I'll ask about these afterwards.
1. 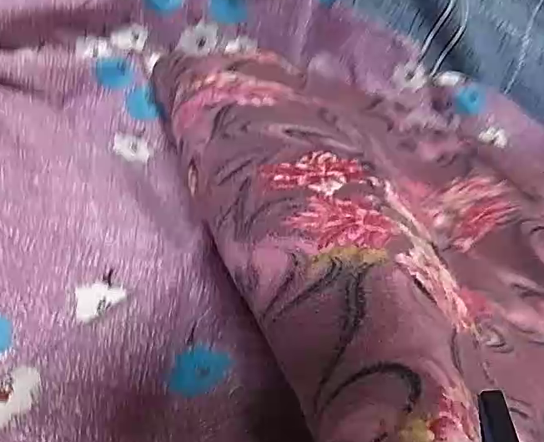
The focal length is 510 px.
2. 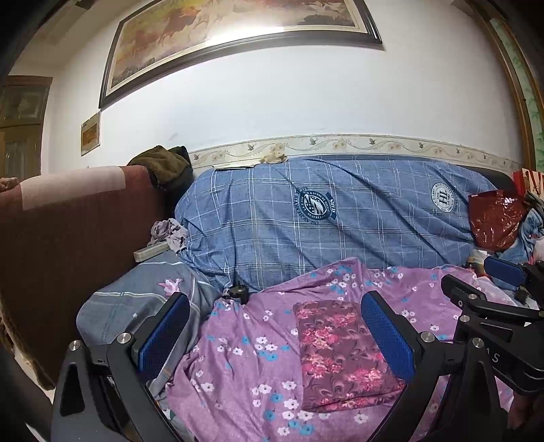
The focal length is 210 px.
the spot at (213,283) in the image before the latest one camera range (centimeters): 20.7
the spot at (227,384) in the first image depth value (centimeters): 17.8
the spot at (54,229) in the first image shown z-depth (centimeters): 20.8
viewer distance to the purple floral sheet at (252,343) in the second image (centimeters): 55.9
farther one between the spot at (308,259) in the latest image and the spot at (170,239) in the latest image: spot at (170,239) in the latest image
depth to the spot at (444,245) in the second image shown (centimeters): 73.2
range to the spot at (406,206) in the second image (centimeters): 75.9
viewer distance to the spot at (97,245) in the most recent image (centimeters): 67.5
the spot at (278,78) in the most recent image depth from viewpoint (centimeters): 103.7
